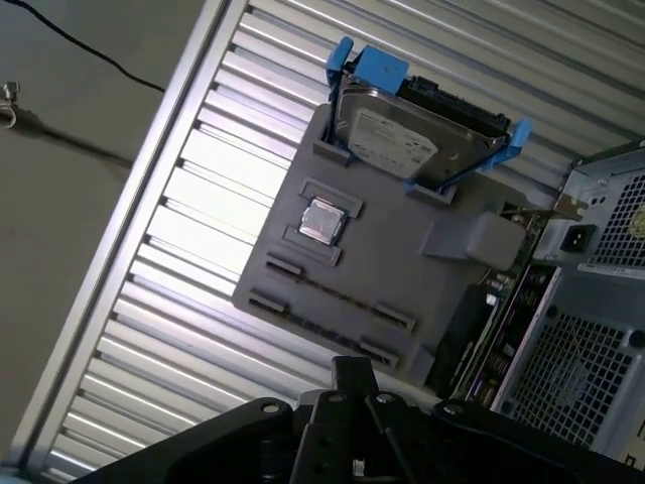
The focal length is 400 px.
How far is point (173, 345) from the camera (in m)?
0.375
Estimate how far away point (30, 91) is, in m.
1.161
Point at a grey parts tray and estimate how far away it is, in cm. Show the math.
Pixel: (339, 274)
Opposite edges: (330, 348), (403, 187)
Size in the image = √((403 − 330)² + (348 − 187)²) = 177 px
Physical size ≈ 16.4 cm
Depth = focal length × physical size ÷ size in the image = 400 × 16.4 ÷ 177 = 37.1 cm
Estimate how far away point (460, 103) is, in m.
0.219
